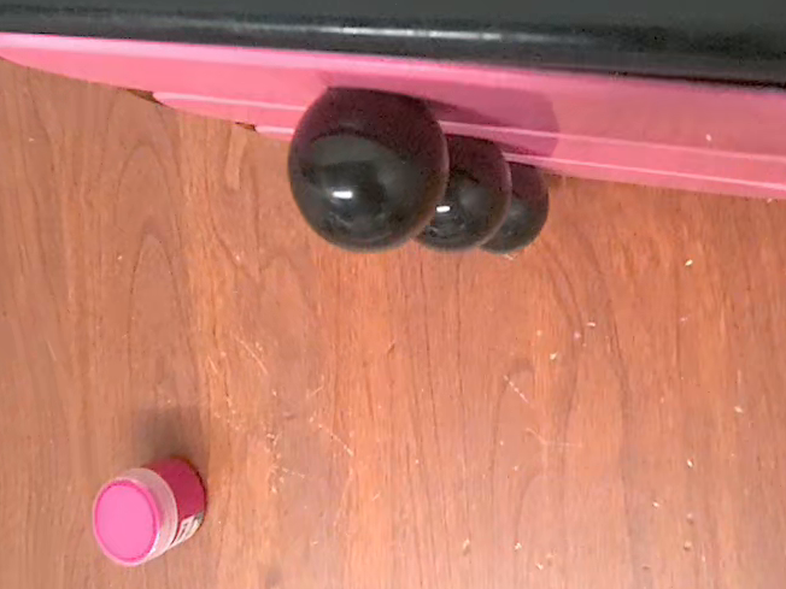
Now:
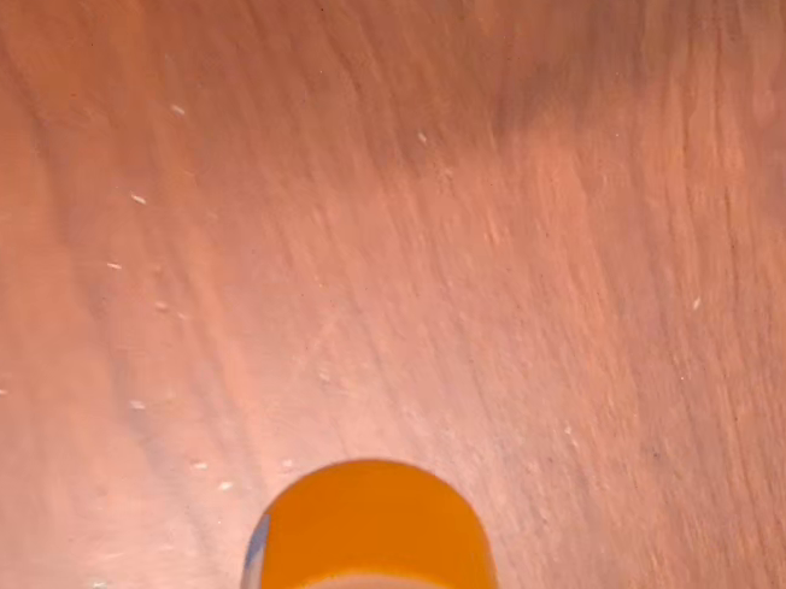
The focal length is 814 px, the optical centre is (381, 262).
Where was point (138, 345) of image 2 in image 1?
[659, 567]
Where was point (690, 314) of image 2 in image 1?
out of view
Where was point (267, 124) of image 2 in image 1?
out of view
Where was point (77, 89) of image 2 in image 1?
[664, 375]
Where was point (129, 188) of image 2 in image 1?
[684, 453]
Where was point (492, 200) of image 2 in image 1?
out of view
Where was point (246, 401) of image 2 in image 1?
out of view
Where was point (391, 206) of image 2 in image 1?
out of view
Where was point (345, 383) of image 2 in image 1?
out of view
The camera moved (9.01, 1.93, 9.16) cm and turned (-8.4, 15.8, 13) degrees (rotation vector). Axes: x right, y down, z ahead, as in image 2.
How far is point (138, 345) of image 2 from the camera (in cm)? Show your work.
In image 1: (659, 567)
Lens distortion: small, but non-square pixels can throw off triangulation
Depth ~ 20.4 cm
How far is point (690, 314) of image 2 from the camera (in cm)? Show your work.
In image 1: out of view, so can't triangulate
Depth ~ 19.3 cm
